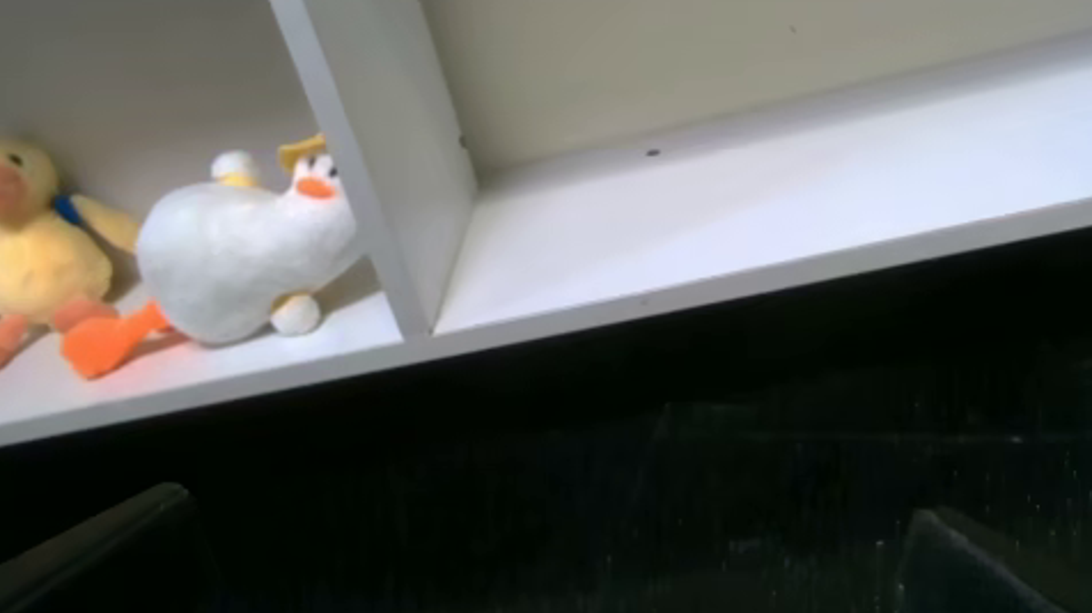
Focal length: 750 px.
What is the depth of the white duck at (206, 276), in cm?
35.1
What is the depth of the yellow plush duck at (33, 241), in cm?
42.0
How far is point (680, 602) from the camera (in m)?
0.285
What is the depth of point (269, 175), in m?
0.424
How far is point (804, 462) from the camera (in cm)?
32.5
